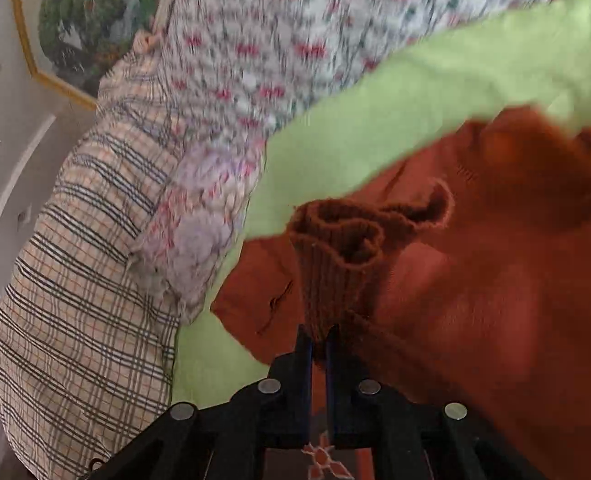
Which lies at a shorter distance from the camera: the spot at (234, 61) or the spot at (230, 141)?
The spot at (234, 61).

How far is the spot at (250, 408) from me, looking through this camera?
~61 millimeters.

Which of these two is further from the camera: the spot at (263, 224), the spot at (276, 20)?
The spot at (263, 224).

